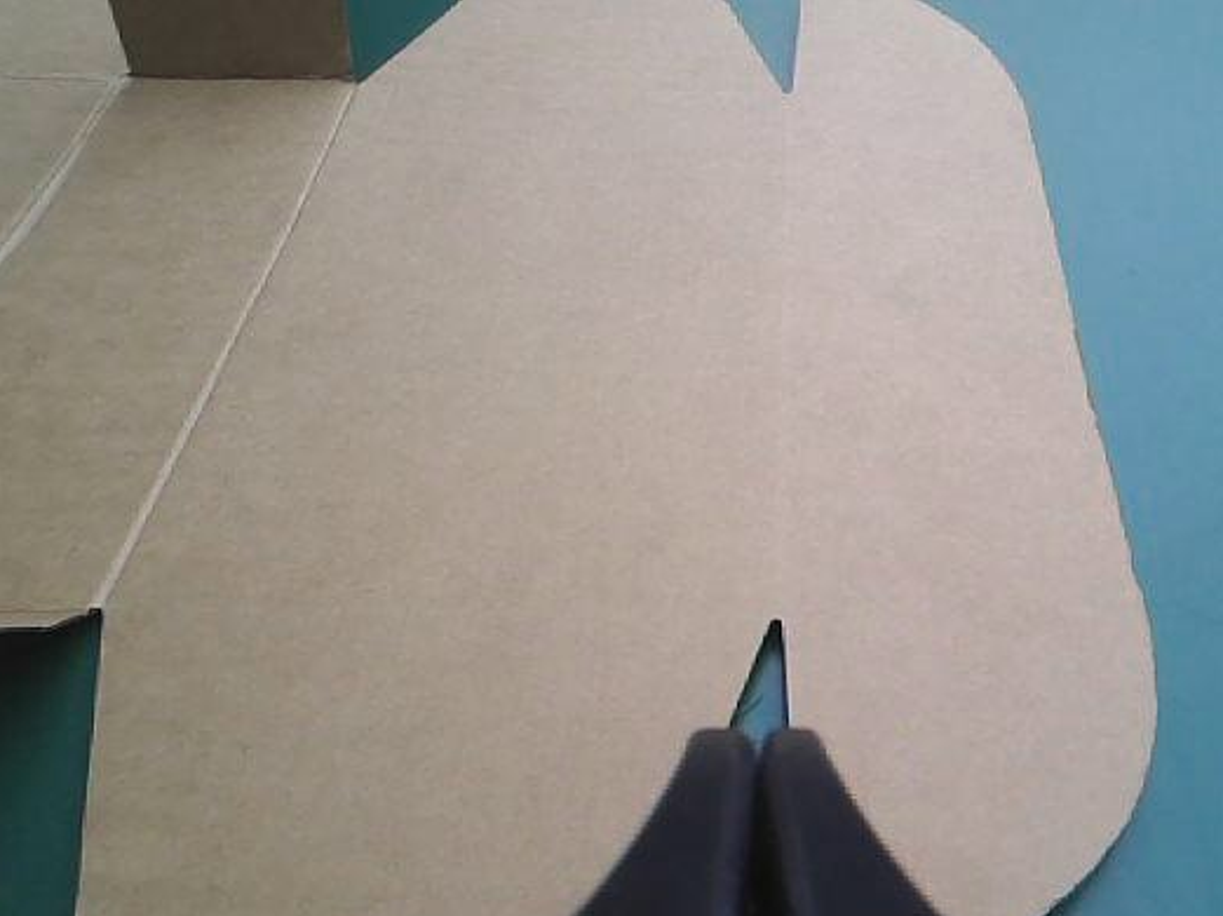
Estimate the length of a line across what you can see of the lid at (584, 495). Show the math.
Real size ~ 27.9 cm
Edge pixels: (163, 495), (1116, 495)
Size in the image = 1116 - 163 = 953 px
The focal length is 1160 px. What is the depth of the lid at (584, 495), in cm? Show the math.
Depth = focal length * real size / size in the image = 1160 * 27.9 / 953 = 34.0 cm
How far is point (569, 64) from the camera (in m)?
0.499
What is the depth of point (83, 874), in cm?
26.4
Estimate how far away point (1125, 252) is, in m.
0.426
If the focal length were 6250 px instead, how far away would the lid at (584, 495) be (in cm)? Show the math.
Depth = focal length * real size / size in the image = 6250 * 27.9 / 953 = 183.0 cm
